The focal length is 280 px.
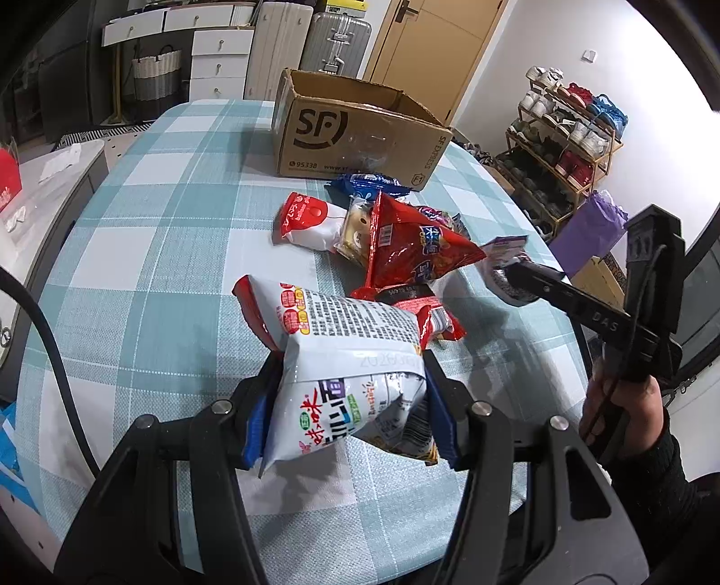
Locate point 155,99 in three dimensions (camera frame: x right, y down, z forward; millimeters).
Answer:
(-1355, -1261, 1194)

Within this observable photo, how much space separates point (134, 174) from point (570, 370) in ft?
2.08

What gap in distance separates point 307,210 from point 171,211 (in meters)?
0.15

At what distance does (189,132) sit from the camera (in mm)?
362

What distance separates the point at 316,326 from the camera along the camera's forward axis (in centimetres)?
9.5

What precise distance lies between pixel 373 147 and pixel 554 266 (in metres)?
0.39

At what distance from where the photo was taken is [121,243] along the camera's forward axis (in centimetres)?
20.1

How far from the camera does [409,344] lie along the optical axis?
10.6 cm

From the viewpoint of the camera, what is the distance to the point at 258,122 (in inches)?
17.06

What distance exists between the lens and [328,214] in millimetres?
263

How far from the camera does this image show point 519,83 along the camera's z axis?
5.841 feet

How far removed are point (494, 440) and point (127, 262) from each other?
0.29 meters

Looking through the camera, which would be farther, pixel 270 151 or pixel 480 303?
pixel 270 151

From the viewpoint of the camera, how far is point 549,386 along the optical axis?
0.777 ft

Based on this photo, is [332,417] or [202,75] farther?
[202,75]

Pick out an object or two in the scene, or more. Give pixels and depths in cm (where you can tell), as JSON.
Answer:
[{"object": "white noodle-snack bag", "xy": [346, 355], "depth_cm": 9.1}, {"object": "purple bag", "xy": [590, 229]}, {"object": "woven basket", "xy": [155, 72]}, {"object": "wooden door", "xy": [431, 49]}, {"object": "worktop", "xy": [149, 189], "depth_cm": 25.7}, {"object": "shoe rack", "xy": [562, 149], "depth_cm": 145.4}]

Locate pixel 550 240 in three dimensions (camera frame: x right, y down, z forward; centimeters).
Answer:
(145.4, -32.4, 165.2)

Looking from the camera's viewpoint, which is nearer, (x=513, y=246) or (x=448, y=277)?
(x=513, y=246)
